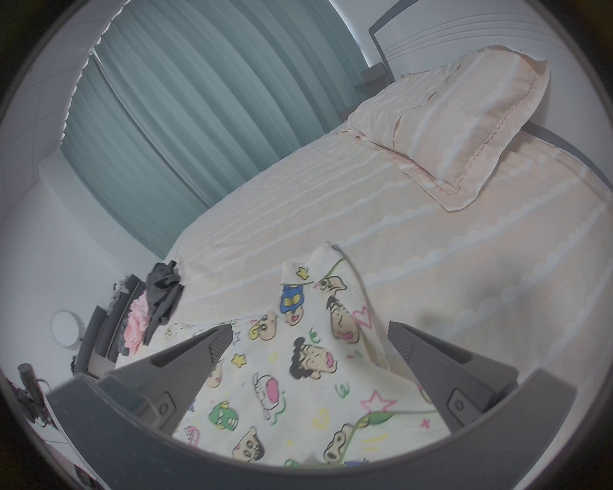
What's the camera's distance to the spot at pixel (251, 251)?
About 37.1 centimetres

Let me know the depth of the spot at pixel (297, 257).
About 27.3 centimetres

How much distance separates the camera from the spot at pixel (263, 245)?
About 36.0 centimetres

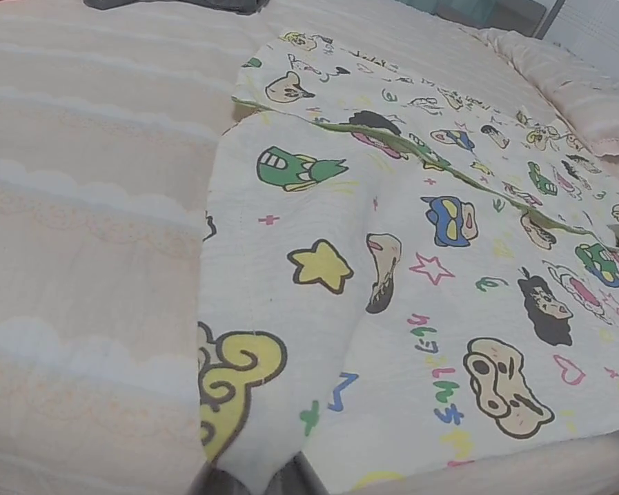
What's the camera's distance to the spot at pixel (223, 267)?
About 11.9 centimetres

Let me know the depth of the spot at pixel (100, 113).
About 19.3 centimetres

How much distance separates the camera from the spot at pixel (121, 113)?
About 20.0 centimetres

